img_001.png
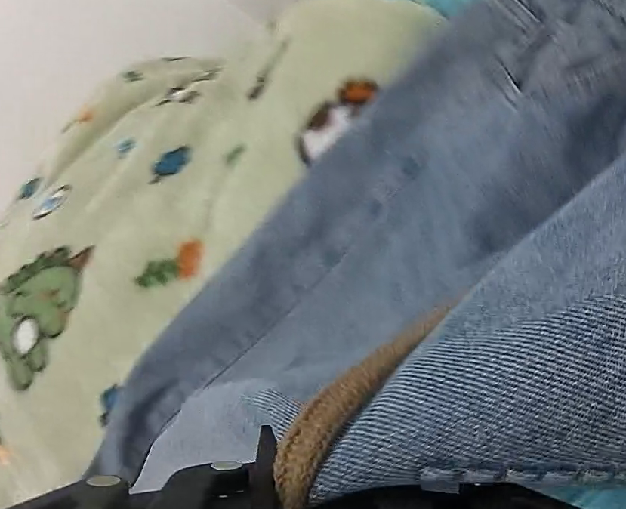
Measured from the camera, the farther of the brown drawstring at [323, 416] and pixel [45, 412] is pixel [45, 412].
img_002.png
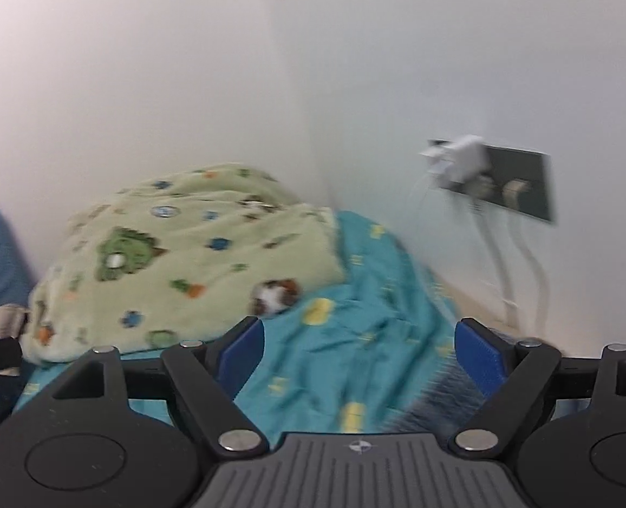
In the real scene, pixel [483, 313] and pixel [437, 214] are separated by 19.1 centimeters, point to point.
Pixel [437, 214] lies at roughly 68.5 centimeters from the camera.
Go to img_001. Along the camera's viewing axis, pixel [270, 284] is 43.4 centimeters out.
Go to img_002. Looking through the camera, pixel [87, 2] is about 108.6 centimeters away.
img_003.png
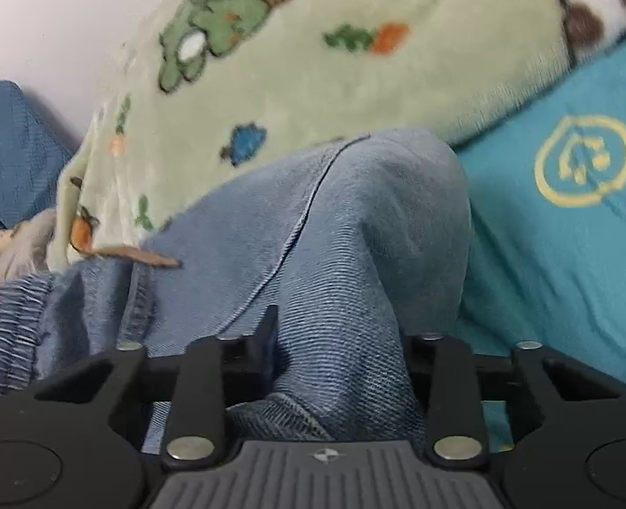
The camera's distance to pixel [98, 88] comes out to 99.6 centimeters.
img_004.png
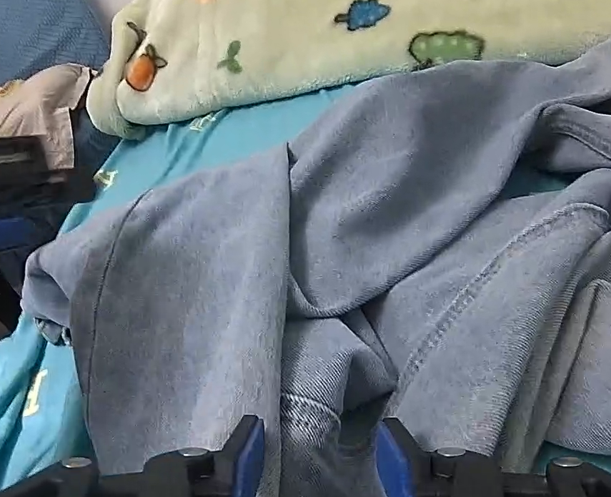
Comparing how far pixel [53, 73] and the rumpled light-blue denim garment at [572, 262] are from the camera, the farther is pixel [53, 73].
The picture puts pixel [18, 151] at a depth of 19.7 centimeters.
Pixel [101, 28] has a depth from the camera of 108.4 centimeters.
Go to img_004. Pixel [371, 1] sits 50.2 centimeters from the camera.
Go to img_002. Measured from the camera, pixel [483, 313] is 62.5 centimeters away.
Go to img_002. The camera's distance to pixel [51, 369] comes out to 83.1 centimeters.
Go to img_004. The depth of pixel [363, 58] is 49.5 centimeters.
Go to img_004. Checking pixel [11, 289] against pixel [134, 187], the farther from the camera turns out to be pixel [11, 289].
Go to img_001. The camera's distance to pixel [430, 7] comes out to 48.0 centimeters.
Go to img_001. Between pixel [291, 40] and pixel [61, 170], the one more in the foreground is pixel [291, 40].
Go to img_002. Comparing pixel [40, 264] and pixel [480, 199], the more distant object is pixel [40, 264].
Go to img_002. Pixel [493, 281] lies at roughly 58.3 centimeters from the camera.
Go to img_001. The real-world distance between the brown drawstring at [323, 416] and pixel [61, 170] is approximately 92.3 centimeters.
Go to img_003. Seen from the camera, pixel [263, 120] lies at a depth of 40.9 centimeters.
